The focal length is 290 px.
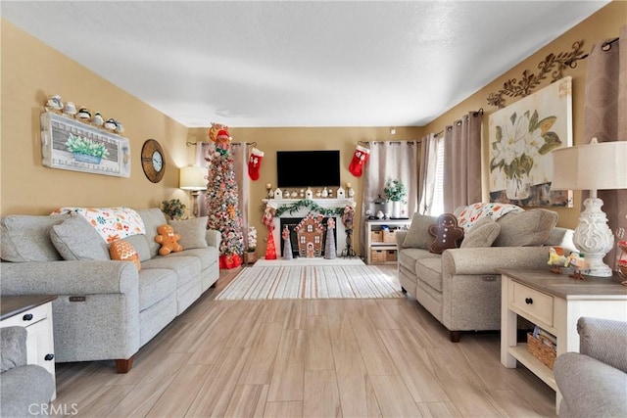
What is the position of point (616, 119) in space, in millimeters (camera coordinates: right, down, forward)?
(2114, -622, 2002)

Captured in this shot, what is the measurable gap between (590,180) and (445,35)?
165cm

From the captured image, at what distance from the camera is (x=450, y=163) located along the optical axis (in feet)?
14.1

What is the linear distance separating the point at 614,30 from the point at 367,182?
364 centimetres

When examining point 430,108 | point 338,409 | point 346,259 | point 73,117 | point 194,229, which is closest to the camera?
point 338,409

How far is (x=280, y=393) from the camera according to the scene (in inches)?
65.9

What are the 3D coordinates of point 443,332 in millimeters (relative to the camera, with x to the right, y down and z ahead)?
(1099, 1045, 2432)

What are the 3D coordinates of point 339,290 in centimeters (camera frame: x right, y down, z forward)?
(32, 102, 359)

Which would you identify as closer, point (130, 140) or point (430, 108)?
point (130, 140)

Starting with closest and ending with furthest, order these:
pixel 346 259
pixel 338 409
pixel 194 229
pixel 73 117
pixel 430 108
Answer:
pixel 338 409 < pixel 73 117 < pixel 194 229 < pixel 430 108 < pixel 346 259

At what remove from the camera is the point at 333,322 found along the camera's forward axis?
8.64ft

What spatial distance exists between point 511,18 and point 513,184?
160cm

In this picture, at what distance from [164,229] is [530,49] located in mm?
4306

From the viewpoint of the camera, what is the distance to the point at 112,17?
7.05 feet

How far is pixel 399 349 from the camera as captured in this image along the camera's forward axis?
2145 mm

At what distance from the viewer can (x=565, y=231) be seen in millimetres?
2346

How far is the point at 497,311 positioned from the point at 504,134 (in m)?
2.03

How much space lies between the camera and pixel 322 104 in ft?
13.7

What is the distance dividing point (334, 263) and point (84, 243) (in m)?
3.64

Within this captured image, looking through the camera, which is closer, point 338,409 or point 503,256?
point 338,409

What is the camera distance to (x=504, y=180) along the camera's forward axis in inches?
127

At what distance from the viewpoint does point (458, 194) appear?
4062 millimetres
